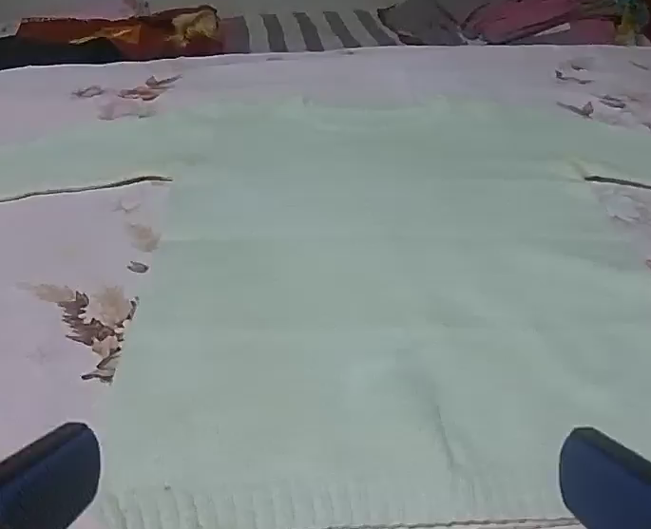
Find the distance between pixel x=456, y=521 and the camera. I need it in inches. 12.3in.
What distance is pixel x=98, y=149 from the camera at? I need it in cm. 65.6cm from the camera.
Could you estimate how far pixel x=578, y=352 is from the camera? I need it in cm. Roughly 41.1cm.
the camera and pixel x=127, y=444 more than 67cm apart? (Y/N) N
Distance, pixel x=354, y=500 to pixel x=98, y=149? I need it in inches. Roughly 18.2in.
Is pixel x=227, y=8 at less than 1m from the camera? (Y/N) N
